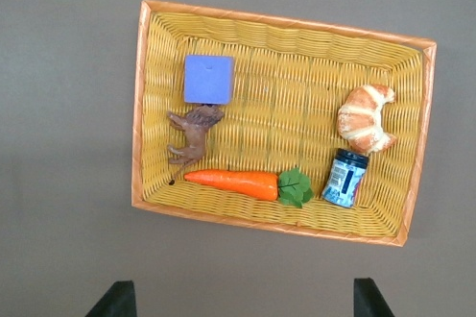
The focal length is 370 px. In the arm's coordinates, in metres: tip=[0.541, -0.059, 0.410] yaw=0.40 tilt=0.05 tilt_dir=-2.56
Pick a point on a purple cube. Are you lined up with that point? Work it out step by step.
Purple cube: at (206, 77)
Going straight down, the gripper lands at: (273, 156)
Gap right in the image ≈ -0.086 m
Gap up in the image ≈ 0.113 m
Image right, in the arm's axes = (cos(yaw), sin(yaw)) = (cos(0.40), sin(0.40)) = (0.921, 0.389)
Image up, in the arm's axes = (-sin(yaw), cos(yaw)) = (-0.389, 0.921)
Move = gap right × image right + gap up × image up = -0.086 × (0.921, 0.389) + 0.113 × (-0.389, 0.921) = (-0.123, 0.071) m
Goal = tip + move = (0.541, -0.059) + (-0.123, 0.071) = (0.418, 0.012) m
Length of the move = √((-0.123)² + 0.071²) = 0.142 m
Lined up (within 0.02 m)? 0.142 ≥ 0.02, so no
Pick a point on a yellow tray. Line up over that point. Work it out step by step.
Yellow tray: at (143, 109)
Going straight down, the gripper lands at: (273, 156)
Gap right in the image ≈ -0.172 m
Gap up in the image ≈ 0.073 m
Image right, in the arm's axes = (cos(yaw), sin(yaw)) = (cos(0.40), sin(0.40)) = (0.921, 0.389)
Image up, in the arm's axes = (-sin(yaw), cos(yaw)) = (-0.389, 0.921)
Move = gap right × image right + gap up × image up = -0.172 × (0.921, 0.389) + 0.073 × (-0.389, 0.921) = (-0.187, 0.000) m
Goal = tip + move = (0.541, -0.059) + (-0.187, 0.000) = (0.354, -0.059) m
Length of the move = √((-0.187)² + 0.000²) = 0.187 m
Already lined up (within 0.02 m)? 0.187 ≥ 0.02, so no
